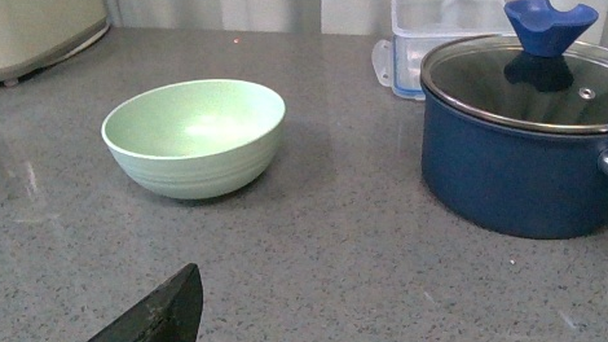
Query: To get my fingers lined up with the green bowl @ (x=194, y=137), which way and how far do I move sideways?
a. left by 149 millimeters b. right by 149 millimeters
Result: a.
Query: L/R offset to the dark navy pot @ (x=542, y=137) from the tips?
a. left by 95 millimeters b. right by 95 millimeters
Result: b.
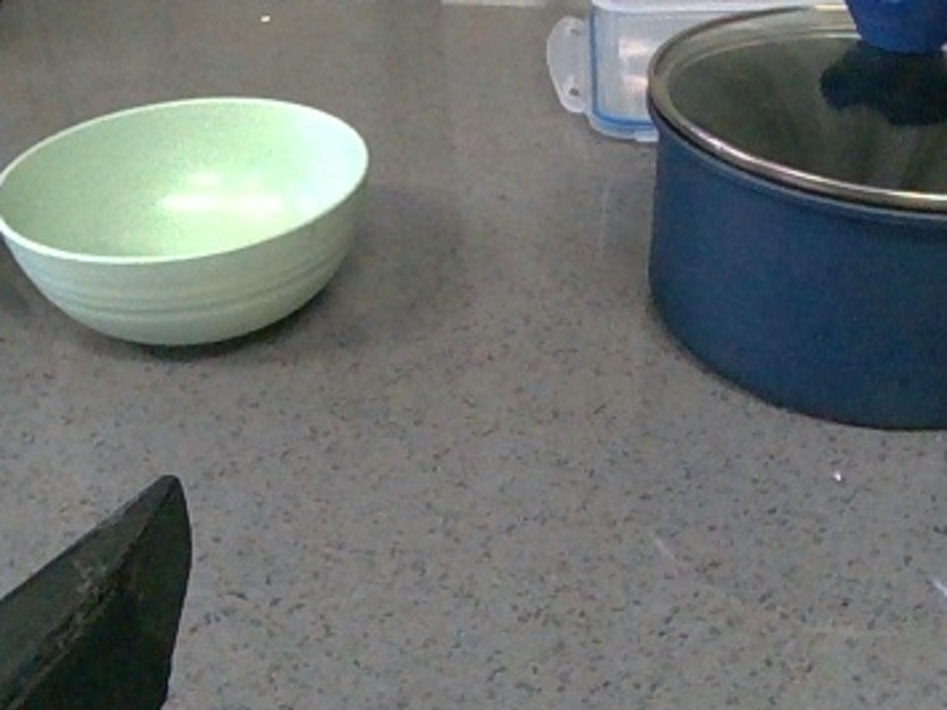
Query: To get my fingers lined up with the green bowl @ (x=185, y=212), which way and how far do I move sideways?
a. right by 145 millimeters b. left by 145 millimeters
Result: b.
Query: L/R offset to the dark blue pot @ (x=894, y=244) from the tips?
a. left by 97 millimeters b. right by 97 millimeters
Result: b.
